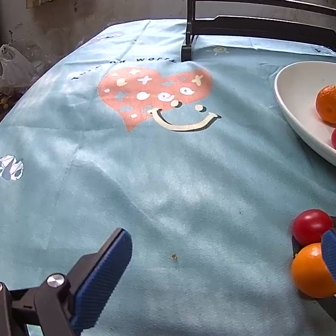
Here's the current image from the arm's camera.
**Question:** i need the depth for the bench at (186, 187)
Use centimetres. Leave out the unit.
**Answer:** 20.6

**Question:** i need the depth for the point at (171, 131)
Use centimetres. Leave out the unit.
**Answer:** 25.5

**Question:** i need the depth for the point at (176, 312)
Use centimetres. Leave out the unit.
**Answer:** 14.0

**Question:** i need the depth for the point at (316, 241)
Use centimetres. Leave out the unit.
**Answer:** 14.3

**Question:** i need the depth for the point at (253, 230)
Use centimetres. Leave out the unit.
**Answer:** 17.3

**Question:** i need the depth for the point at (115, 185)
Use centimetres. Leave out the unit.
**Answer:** 21.5

